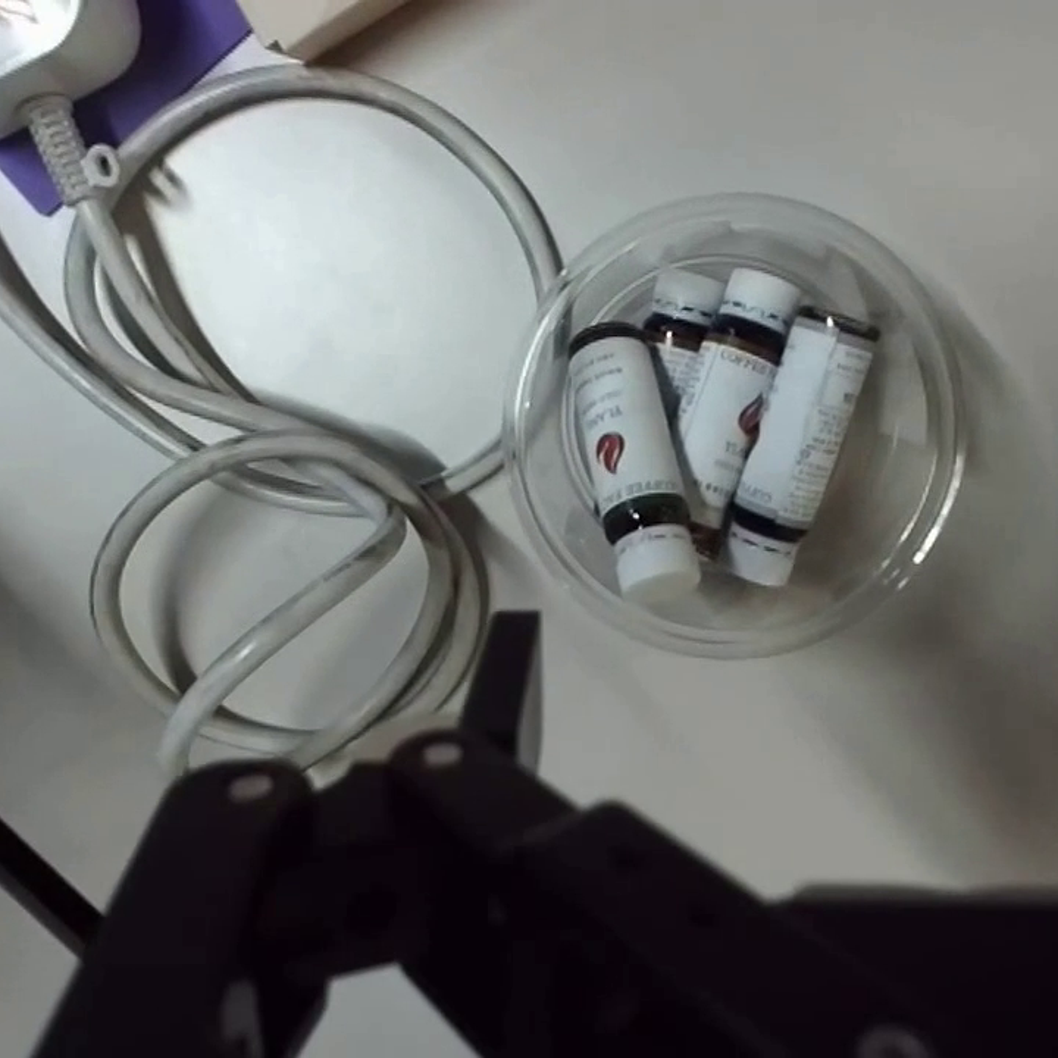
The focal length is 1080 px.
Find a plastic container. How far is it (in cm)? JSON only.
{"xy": [723, 232], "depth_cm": 33.5}
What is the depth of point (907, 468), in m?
0.347
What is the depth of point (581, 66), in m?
0.327
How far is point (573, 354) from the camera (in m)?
0.313
